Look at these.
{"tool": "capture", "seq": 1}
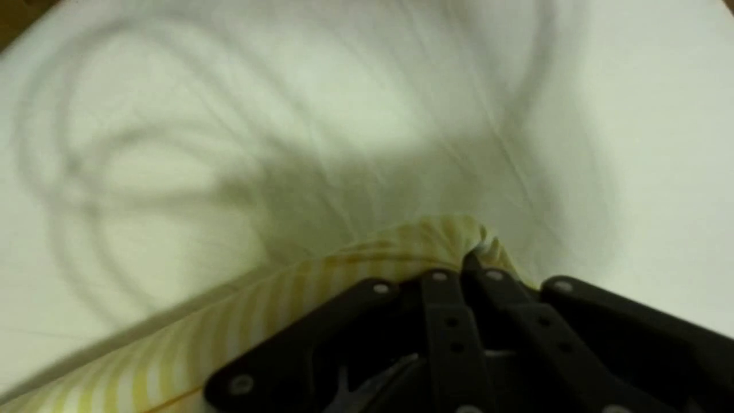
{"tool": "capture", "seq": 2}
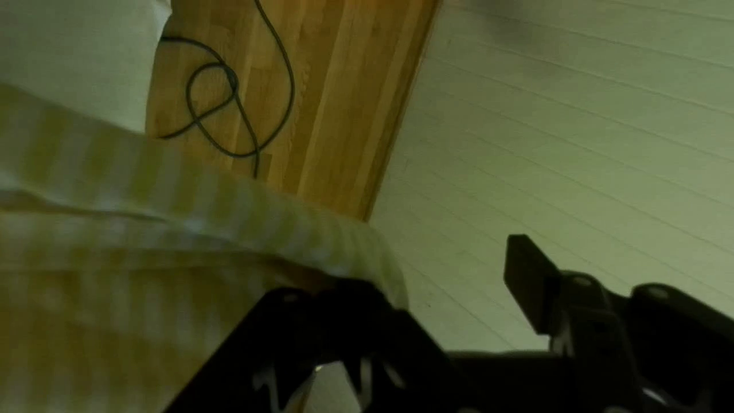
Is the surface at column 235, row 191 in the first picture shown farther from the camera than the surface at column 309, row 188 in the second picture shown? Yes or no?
No.

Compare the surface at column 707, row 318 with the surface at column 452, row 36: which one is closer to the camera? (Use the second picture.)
surface at column 707, row 318

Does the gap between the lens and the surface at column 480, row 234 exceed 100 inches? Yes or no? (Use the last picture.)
No.

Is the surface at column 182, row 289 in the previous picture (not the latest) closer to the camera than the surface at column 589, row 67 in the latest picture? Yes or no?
Yes.

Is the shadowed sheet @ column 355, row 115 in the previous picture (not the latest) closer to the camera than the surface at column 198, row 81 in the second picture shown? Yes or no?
Yes.

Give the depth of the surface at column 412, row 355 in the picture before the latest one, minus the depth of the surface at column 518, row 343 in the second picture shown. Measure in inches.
-43.1

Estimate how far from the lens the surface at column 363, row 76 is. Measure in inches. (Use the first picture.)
9.9

